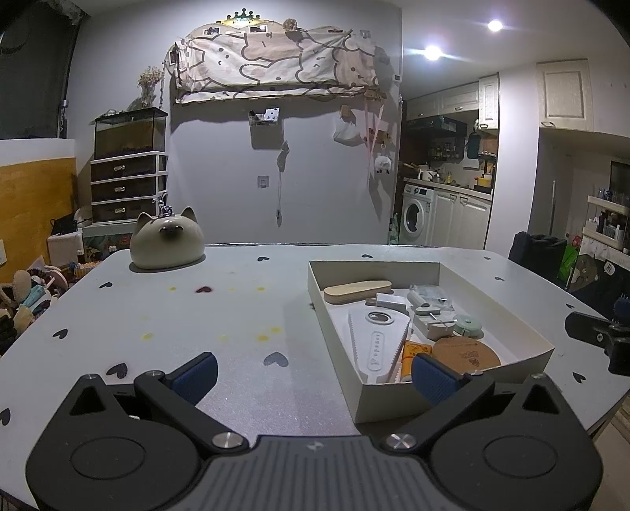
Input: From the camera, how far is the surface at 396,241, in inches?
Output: 142.6 in
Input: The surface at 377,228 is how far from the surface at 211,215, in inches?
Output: 34.4 in
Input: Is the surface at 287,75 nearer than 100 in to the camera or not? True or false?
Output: true
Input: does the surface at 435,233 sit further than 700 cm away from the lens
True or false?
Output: false
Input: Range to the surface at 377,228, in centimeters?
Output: 155.5 cm
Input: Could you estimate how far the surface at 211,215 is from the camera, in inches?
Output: 54.1 in
